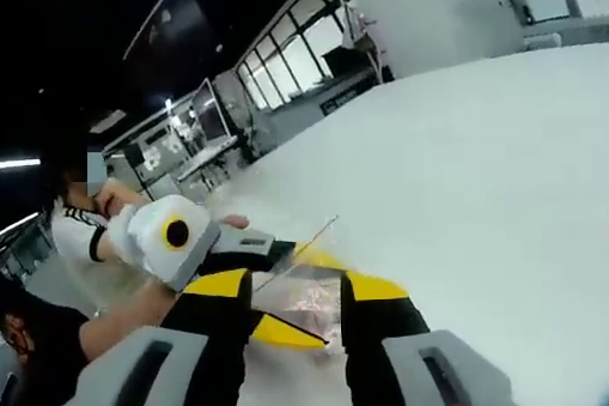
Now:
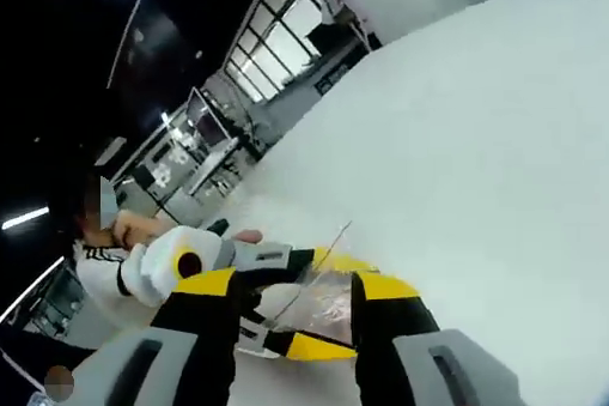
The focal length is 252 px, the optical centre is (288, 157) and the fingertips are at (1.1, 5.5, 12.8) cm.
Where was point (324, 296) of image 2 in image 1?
[297, 285]
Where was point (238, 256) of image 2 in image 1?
[223, 238]
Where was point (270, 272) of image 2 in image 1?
[251, 257]
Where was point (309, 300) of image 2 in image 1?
[282, 286]
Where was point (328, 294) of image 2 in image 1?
[302, 284]
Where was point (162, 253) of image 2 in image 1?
[153, 216]
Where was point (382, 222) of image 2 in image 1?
[369, 230]
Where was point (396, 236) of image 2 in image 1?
[381, 243]
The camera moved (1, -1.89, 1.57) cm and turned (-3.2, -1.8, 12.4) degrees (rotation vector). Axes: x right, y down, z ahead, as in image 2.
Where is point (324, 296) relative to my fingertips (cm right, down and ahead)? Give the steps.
Same point in image 1: (297, 285)
Lens distortion: too large to triangulate
Depth by eye ≈ 15.5 cm
Right of the camera ≈ 2.5 cm
Down from the camera ≈ 9.7 cm
From the fingertips = (right, down, depth) − fingertips = (2.5, 9.7, 15.5) − (1.1, 5.5, 12.8) = (1.4, 4.2, 2.7) cm
Is that point where the fingertips would close? no
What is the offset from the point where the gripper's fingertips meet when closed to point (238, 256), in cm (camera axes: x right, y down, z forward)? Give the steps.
Same point in image 1: (223, 238)
Lens distortion: too large to triangulate
Depth by eye ≈ 21.2 cm
Right of the camera ≈ -4.5 cm
Down from the camera ≈ 9.0 cm
From the fingertips = (right, down, depth) − fingertips = (-4.5, 9.0, 21.2) − (1.1, 5.5, 12.8) = (-5.6, 3.5, 8.4) cm
Is that point where the fingertips would close? no
